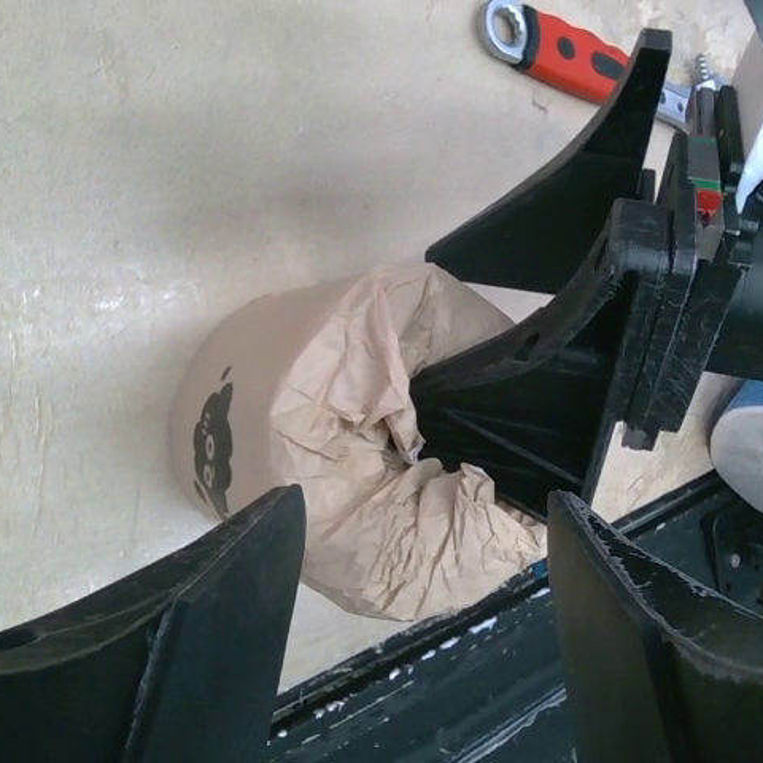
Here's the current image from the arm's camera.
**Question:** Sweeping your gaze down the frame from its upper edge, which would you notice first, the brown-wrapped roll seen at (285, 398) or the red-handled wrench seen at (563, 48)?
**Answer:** The red-handled wrench.

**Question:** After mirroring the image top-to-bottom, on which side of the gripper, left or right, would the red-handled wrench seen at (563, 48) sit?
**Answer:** Right.

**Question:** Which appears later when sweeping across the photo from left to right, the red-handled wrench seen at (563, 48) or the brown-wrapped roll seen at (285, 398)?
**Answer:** The red-handled wrench.

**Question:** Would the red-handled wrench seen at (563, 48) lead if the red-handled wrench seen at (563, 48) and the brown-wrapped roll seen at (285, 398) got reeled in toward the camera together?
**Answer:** No.

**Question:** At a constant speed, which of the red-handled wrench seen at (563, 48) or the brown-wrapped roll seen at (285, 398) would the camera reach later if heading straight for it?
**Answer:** The red-handled wrench.

